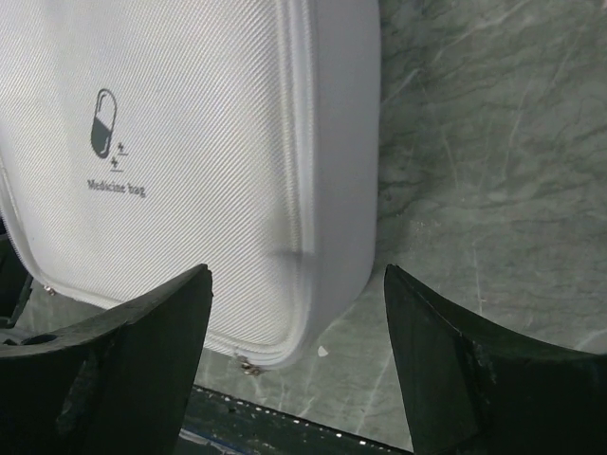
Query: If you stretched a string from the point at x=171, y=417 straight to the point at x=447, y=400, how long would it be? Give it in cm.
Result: About 7.6 cm.
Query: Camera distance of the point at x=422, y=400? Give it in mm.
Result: About 96 mm.
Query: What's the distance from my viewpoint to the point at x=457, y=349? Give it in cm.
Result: About 7.3 cm.
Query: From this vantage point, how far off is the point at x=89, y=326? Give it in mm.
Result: About 84 mm.
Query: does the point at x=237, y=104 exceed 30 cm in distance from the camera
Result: No.
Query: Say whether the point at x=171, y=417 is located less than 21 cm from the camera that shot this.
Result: Yes.
